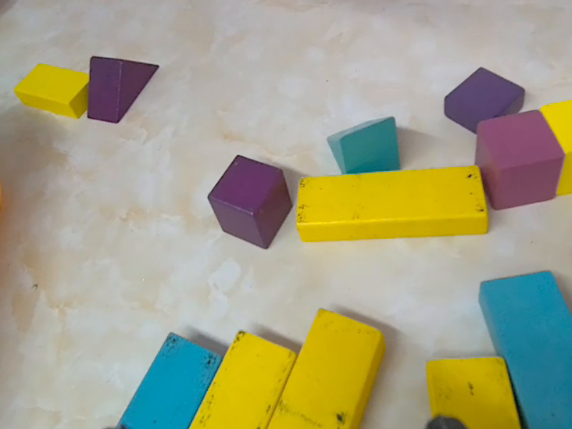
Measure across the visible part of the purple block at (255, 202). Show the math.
Actual span ~ 3.8 cm
Endpoints: (219, 180), (284, 220)
Span in the image = sqrt((284 - 219)**2 + (220 - 180)**2) = 76 px
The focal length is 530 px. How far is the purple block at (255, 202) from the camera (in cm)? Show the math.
Distance from the camera = focal length * actual span / span in the image = 530 * 3.8 / 76 = 26.5 cm
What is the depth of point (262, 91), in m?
0.352
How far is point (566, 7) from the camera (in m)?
0.340
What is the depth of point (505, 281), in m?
0.220
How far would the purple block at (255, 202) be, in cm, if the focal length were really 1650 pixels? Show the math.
Distance from the camera = focal length * actual span / span in the image = 1650 * 3.8 / 76 = 82.5 cm
